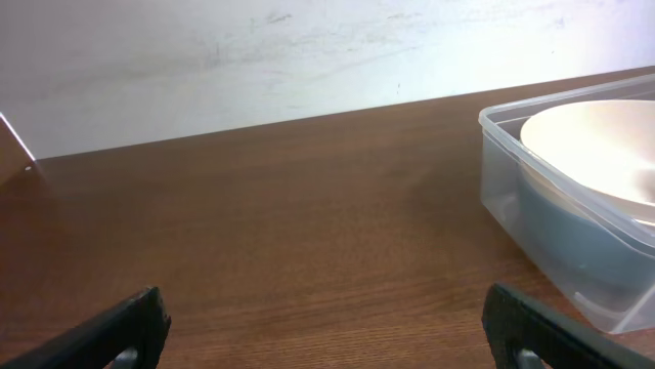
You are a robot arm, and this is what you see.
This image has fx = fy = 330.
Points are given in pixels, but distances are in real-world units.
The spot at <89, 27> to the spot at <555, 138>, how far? The real-world distance between the spot at <89, 27> and the spot at <555, 138> is approximately 65.2 cm.
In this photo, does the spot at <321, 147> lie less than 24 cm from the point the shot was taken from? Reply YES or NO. NO
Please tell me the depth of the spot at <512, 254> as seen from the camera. The camera is separated from the spot at <512, 254> by 29.2 cm.
